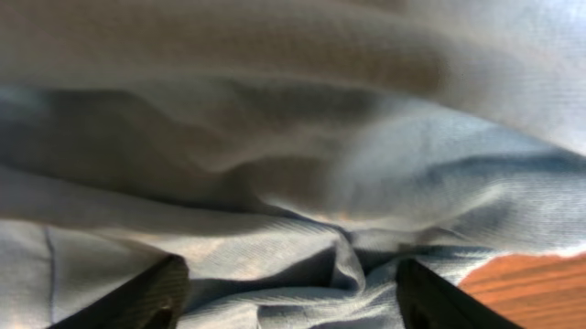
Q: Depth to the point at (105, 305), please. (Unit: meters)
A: 0.061m
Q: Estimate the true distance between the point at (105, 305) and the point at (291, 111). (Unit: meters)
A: 0.056m
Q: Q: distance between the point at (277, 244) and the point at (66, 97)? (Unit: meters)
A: 0.059m
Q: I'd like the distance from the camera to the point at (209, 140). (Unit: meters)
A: 0.067m
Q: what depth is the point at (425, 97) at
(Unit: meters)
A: 0.062m
